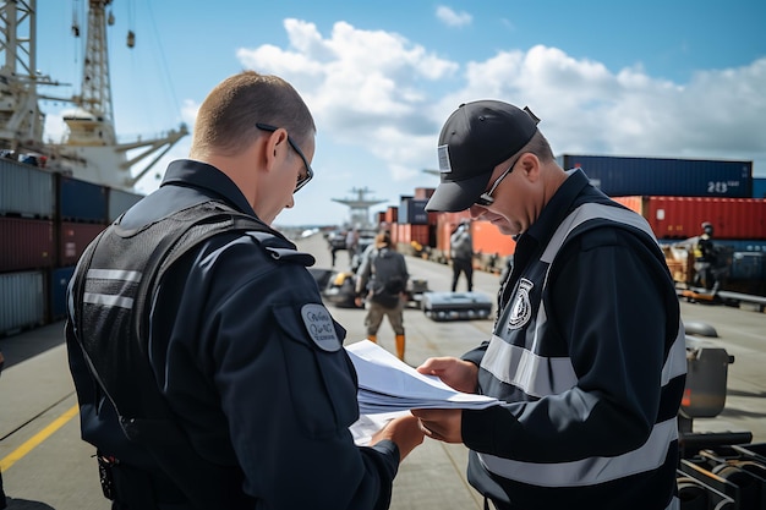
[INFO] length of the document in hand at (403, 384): 0.3 m
